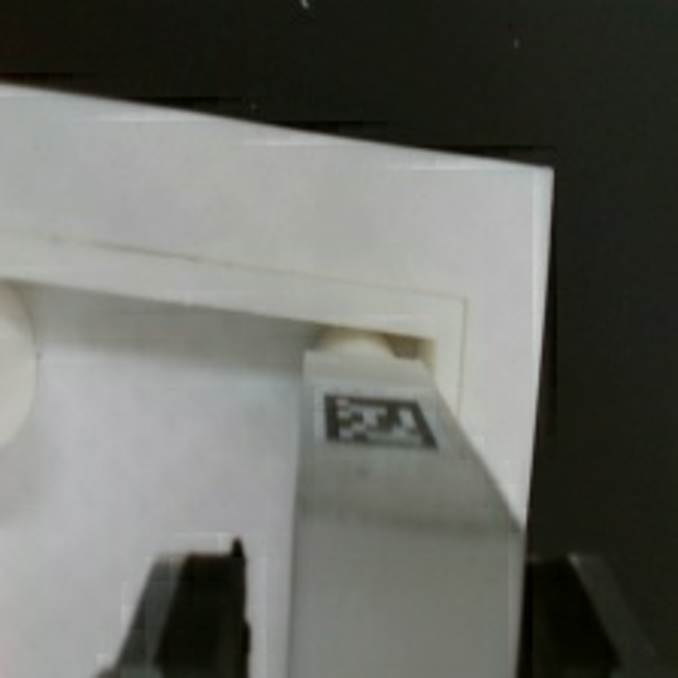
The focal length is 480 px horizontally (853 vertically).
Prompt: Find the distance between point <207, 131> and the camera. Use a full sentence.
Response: From the lens, point <207, 131> is about 11.5 cm away.

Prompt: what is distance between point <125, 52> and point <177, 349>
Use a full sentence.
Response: Measured in 3D, the distance from point <125, 52> to point <177, 349> is 5.1 cm.

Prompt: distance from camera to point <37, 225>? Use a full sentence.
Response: Relative to the camera, point <37, 225> sits at a depth of 11.7 cm.

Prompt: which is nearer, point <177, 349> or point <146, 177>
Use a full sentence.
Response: Looking at point <177, 349> and point <146, 177>, what sits nearer the lens is point <146, 177>.

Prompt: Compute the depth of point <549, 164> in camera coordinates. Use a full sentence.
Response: Point <549, 164> lies at roughly 14.8 cm from the camera.

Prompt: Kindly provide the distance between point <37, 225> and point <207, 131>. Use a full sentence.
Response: Going straight from point <37, 225> to point <207, 131> covers 4.4 cm.

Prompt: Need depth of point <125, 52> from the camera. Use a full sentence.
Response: The distance between the lens and point <125, 52> is 14.1 cm.

